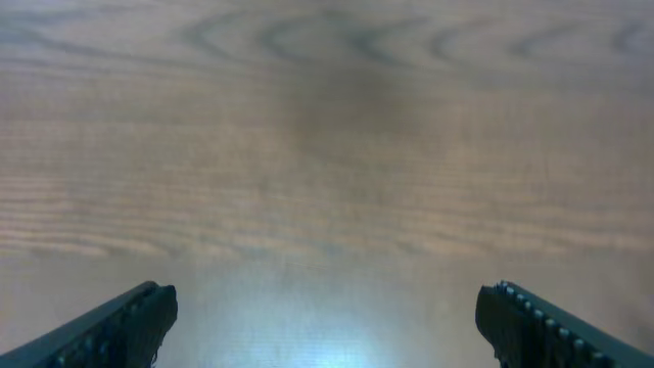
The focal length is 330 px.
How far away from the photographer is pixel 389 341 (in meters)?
0.341

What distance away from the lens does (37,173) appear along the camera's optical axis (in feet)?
1.157

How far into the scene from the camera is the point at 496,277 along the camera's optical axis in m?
0.358

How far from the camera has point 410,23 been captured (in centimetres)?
40.6

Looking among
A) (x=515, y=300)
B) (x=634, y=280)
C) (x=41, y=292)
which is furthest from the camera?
(x=634, y=280)

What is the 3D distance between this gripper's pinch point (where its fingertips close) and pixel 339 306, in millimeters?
267

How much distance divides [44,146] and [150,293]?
1.269 feet

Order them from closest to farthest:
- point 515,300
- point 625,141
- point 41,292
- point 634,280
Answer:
1. point 515,300
2. point 41,292
3. point 634,280
4. point 625,141

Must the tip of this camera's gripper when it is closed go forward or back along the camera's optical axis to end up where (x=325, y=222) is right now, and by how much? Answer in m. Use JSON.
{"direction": "forward", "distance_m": 0.264}

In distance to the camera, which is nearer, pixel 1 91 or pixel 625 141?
pixel 1 91

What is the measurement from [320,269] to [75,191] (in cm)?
27.5

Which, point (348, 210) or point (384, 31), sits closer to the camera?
point (348, 210)

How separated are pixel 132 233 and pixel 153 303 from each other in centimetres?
30.7

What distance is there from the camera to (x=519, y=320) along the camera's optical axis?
0.263 feet

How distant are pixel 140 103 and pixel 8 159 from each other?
14.8 cm

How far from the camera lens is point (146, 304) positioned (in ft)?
0.272

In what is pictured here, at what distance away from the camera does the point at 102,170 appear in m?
0.357

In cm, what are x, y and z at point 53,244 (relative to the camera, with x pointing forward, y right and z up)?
(34.1, -28.7, -6.3)

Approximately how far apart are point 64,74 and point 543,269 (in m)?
0.579

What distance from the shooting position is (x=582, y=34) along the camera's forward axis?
416 mm

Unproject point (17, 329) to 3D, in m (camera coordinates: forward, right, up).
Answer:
(0.326, -0.308, -0.144)

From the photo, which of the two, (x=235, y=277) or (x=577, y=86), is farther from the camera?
(x=577, y=86)

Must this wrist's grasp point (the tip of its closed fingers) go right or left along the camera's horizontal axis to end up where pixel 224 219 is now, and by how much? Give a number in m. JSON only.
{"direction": "left", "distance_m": 0.111}

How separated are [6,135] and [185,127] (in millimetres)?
191

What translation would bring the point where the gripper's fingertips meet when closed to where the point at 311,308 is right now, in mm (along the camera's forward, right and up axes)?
(248, -18, -94)

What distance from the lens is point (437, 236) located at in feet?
1.189

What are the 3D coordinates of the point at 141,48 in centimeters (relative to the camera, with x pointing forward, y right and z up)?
(38.3, -21.9, 15.8)
